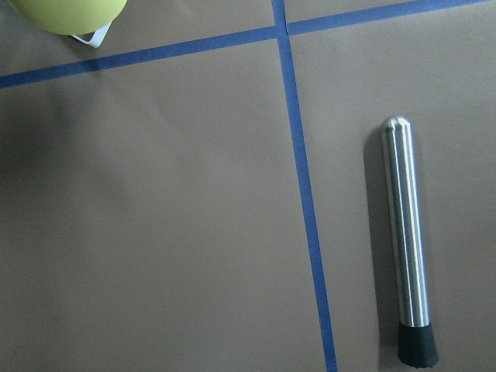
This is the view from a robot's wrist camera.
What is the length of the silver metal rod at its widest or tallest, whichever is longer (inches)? 6.9 inches or so.
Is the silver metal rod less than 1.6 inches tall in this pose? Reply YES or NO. YES
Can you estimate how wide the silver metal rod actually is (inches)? Around 0.9 inches, I'd say.
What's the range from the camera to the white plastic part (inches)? Its depth is about 11.4 inches.
